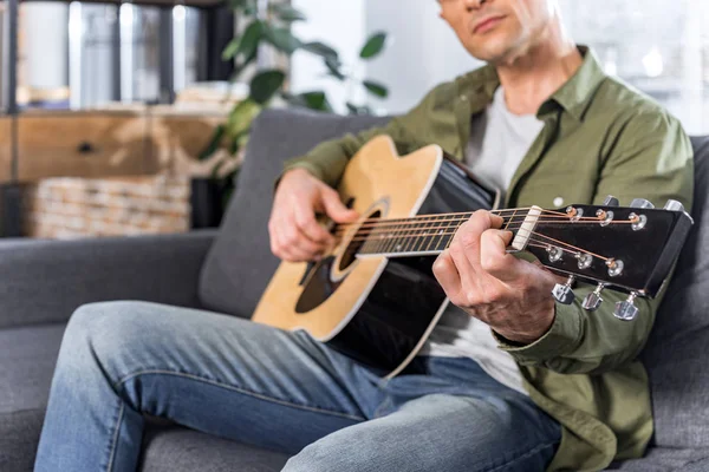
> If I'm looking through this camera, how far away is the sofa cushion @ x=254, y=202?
252.7 cm.
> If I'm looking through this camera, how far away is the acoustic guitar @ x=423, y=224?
182.5 cm.
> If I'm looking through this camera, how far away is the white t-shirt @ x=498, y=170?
199.9 cm.
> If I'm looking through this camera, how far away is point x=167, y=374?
188.8 cm.
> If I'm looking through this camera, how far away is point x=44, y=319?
251.3 cm.
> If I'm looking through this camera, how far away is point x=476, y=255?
154.0 cm.
